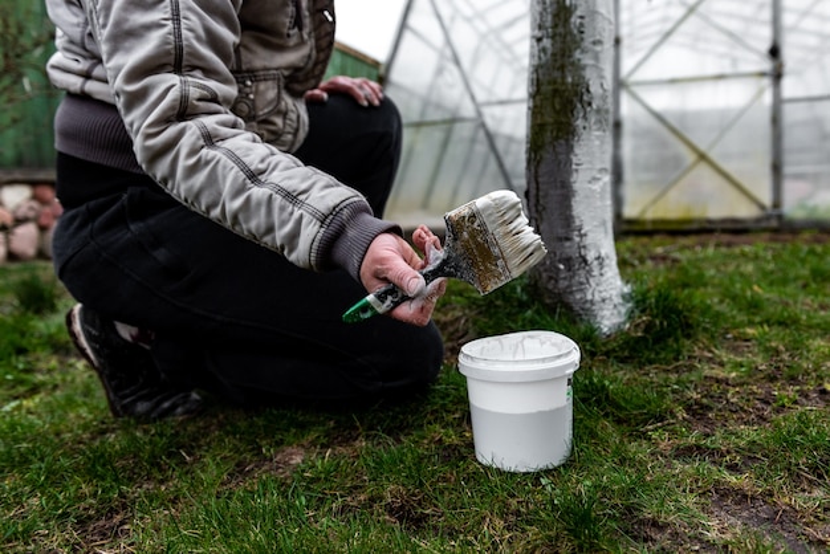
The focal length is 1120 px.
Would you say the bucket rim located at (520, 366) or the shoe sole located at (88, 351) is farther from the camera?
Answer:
The shoe sole is the more distant one.
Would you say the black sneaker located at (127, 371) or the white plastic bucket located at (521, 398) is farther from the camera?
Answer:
The black sneaker is the more distant one.
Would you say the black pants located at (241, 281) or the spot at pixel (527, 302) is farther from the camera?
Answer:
The spot at pixel (527, 302) is the more distant one.
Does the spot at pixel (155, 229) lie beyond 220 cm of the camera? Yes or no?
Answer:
No.
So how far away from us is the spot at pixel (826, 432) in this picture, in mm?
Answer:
It's roughly 1380 mm from the lens.
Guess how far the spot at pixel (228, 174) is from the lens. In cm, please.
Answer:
Maybe 127.6 cm.
